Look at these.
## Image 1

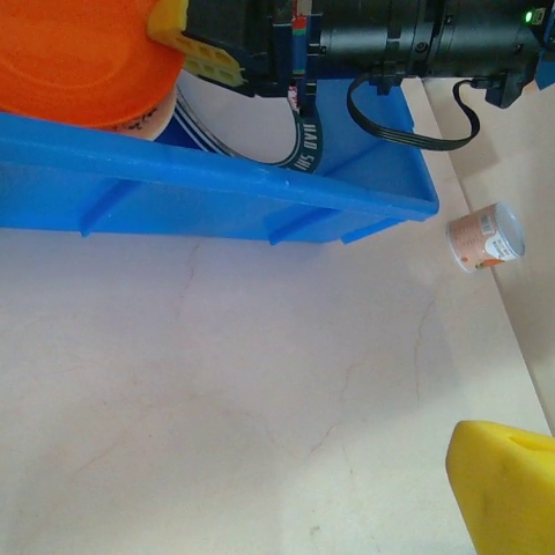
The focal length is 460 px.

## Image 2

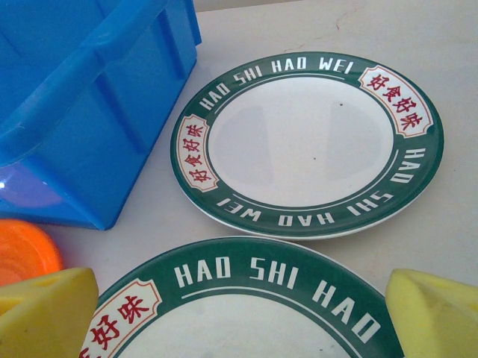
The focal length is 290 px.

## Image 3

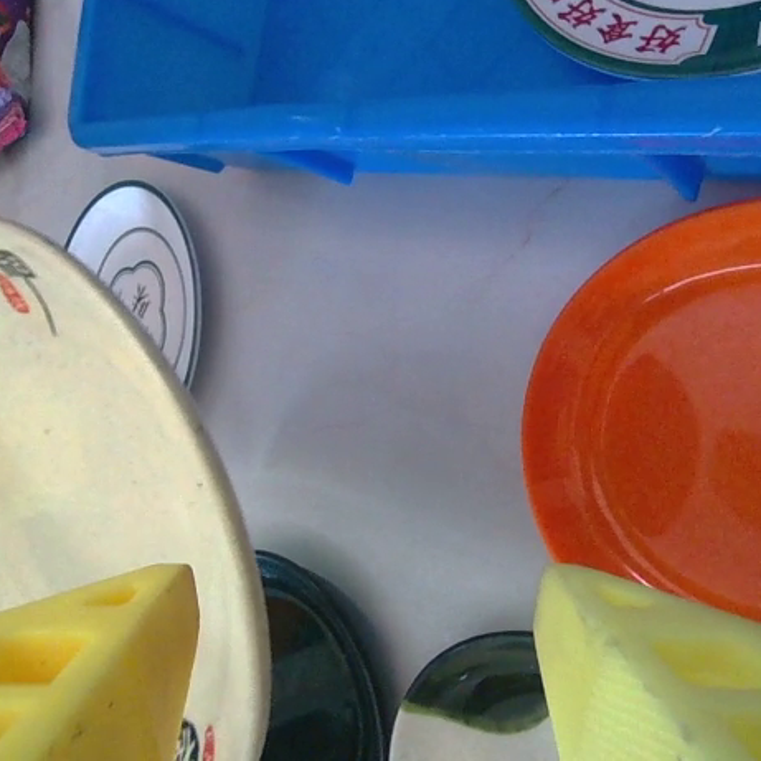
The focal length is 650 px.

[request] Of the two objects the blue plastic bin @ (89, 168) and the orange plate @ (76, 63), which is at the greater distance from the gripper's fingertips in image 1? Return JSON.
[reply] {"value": "orange plate"}
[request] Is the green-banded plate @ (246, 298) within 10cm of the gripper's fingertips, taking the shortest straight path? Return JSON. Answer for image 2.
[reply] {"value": true}
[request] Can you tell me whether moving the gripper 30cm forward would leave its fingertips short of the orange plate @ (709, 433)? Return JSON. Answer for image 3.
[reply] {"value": false}
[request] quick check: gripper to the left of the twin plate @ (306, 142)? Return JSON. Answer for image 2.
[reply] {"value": true}
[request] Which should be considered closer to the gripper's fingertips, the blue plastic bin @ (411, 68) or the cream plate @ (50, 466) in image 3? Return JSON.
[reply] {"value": "cream plate"}
